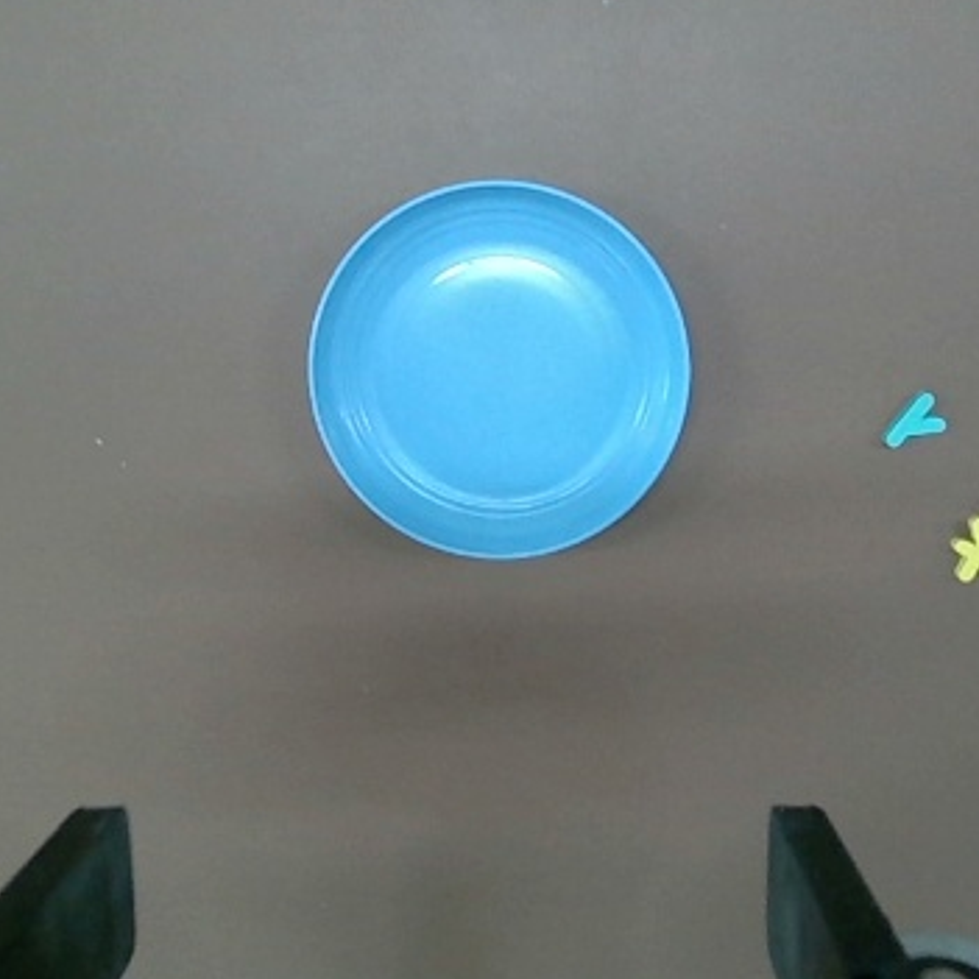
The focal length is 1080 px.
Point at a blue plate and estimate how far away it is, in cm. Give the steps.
Location: (500, 366)
Endpoints: (308, 370), (693, 370)
Size in pixels = 693 − 308 = 385 px
True size ≈ 19.9 cm
Distance from the camera = focal length × true size ÷ size in pixels = 1080 × 19.9 ÷ 385 = 55.8 cm
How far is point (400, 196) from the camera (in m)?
0.573
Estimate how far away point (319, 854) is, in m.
0.631
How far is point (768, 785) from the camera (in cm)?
61.9
